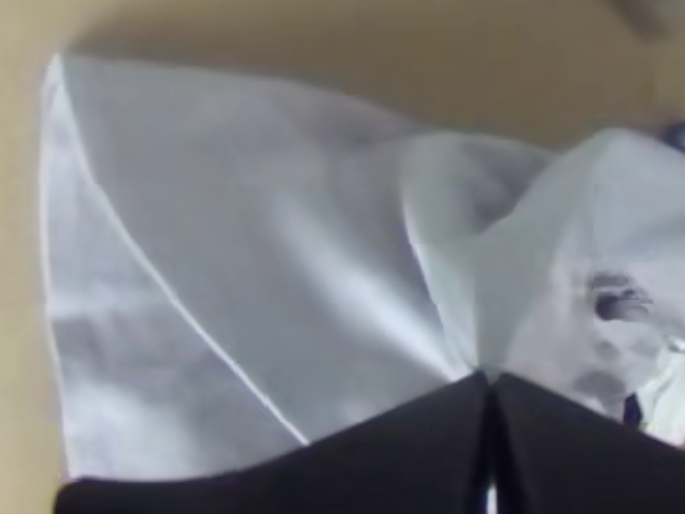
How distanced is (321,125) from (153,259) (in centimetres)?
11.3

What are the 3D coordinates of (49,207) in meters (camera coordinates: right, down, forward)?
(-0.125, -0.019, 0.251)

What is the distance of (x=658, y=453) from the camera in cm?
5.9

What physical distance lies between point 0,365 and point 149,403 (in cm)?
7.2

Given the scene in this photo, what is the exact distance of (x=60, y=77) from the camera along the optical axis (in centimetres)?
24.2

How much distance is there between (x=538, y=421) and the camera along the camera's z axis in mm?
73

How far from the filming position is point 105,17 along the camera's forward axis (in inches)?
9.92

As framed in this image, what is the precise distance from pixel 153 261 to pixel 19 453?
108mm

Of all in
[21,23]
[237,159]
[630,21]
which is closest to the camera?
[21,23]

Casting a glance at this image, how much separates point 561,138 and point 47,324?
0.412m

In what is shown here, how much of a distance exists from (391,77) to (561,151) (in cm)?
20.5

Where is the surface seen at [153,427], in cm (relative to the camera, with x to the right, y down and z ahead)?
(-9.0, 7.8, 28.2)

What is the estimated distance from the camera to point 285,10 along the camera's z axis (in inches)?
12.25

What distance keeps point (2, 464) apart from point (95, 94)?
164mm

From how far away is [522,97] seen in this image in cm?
45.7

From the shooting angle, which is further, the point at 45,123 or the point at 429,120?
the point at 429,120

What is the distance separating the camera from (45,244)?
0.252 m

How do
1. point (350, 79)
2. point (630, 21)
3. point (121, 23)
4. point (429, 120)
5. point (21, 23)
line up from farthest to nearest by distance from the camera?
point (630, 21), point (429, 120), point (350, 79), point (121, 23), point (21, 23)

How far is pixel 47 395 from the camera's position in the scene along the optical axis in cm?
25.9

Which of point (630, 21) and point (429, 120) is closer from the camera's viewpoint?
point (429, 120)

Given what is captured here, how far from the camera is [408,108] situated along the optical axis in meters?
0.381

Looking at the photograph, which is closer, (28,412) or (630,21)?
(28,412)

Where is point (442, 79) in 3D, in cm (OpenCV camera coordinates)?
(6.1, -11.3, 39.6)
